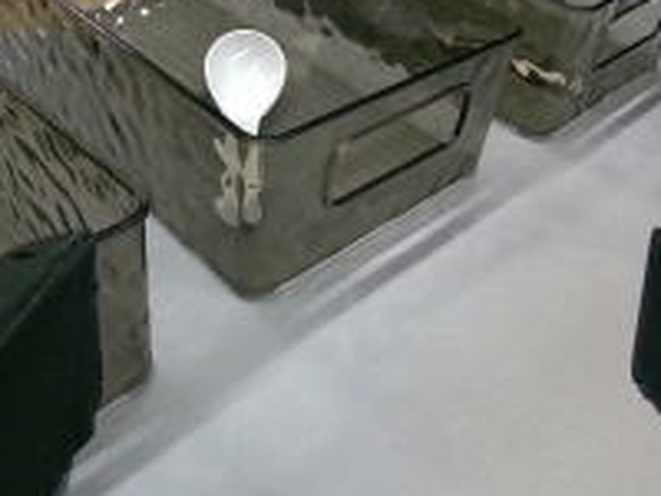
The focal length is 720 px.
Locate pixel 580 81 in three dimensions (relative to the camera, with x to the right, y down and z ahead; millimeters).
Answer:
(130, -87, 372)

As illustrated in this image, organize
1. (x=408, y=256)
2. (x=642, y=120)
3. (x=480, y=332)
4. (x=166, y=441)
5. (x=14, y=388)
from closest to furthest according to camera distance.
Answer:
(x=14, y=388), (x=166, y=441), (x=480, y=332), (x=408, y=256), (x=642, y=120)

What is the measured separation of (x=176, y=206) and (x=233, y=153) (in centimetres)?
5.9

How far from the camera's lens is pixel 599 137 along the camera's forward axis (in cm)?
39.4

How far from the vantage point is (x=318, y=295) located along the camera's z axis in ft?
0.935

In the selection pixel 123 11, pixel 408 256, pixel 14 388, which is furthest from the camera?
pixel 123 11

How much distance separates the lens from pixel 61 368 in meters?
0.082

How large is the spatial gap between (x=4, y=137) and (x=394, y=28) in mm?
196

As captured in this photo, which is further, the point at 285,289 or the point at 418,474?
the point at 285,289

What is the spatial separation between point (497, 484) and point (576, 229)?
14.4 centimetres

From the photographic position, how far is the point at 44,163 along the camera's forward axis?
0.242 meters

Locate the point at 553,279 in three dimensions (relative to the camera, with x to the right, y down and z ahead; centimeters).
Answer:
(9.4, 1.3, 30.7)

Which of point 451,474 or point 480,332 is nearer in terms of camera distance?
point 451,474

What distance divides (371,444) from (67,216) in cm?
13.0

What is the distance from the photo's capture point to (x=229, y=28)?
441 mm

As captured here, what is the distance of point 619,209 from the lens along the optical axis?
0.348m

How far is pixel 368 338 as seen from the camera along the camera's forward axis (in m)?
0.272

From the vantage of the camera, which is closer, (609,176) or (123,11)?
(609,176)

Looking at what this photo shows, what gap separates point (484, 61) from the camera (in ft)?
0.964

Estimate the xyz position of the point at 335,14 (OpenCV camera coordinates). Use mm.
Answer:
(3, -128, 388)

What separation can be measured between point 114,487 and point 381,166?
0.195m

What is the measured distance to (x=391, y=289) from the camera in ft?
0.960

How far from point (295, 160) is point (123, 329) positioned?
0.078 metres
